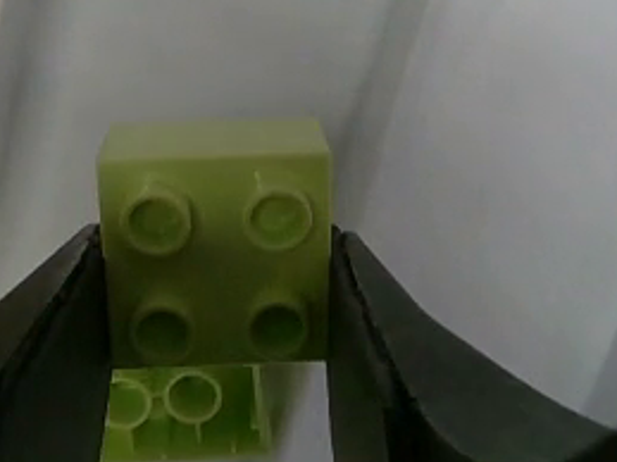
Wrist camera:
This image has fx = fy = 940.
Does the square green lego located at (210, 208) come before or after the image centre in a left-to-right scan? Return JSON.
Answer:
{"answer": "before"}
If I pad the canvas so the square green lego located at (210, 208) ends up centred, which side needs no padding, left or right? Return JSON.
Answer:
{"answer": "right"}
